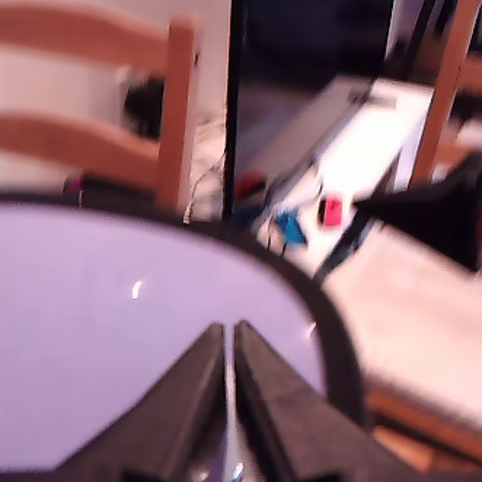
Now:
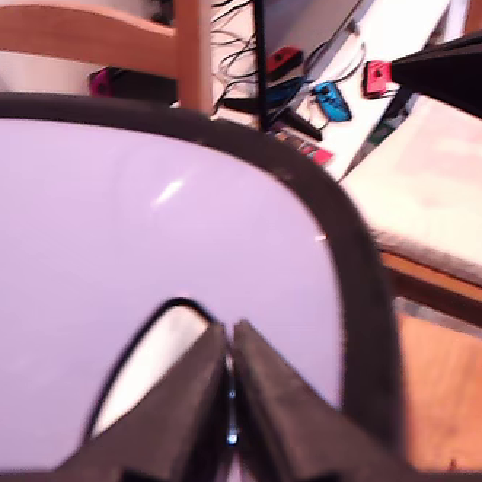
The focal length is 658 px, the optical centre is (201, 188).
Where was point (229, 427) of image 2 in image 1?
moved
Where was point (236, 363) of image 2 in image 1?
on the gripper
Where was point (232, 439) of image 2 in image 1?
moved
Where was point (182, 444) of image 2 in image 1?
on the gripper
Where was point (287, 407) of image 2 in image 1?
on the gripper
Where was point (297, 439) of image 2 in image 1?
on the gripper
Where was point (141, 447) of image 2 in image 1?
on the gripper
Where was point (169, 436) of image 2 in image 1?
on the gripper
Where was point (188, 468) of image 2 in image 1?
on the gripper
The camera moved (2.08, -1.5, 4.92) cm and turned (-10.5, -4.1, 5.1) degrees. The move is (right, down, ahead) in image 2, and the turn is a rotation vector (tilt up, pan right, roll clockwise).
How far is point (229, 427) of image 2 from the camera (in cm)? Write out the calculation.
Same point in image 1: it moved, so can't triangulate
Depth by eye ≈ 12.0 cm
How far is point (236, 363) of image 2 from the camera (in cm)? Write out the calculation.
Same point in image 1: it moves with the camera, so can't triangulate
Depth by eye ≈ 11.4 cm
